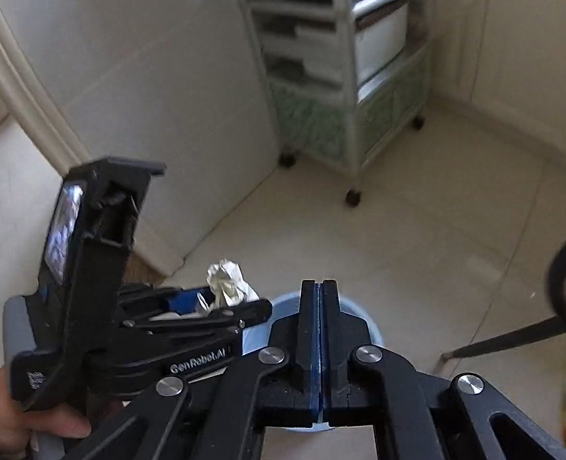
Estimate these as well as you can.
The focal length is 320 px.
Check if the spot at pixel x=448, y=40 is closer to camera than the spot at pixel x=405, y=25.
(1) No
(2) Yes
(1) No

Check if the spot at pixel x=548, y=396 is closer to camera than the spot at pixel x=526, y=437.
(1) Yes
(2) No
(2) No

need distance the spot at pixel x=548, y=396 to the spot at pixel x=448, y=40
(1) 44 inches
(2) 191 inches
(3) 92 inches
(1) 44 inches

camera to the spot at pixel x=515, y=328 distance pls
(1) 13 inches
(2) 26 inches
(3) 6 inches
(2) 26 inches

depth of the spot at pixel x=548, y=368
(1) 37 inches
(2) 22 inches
(2) 22 inches

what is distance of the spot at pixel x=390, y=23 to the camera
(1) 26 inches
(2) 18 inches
(1) 26 inches

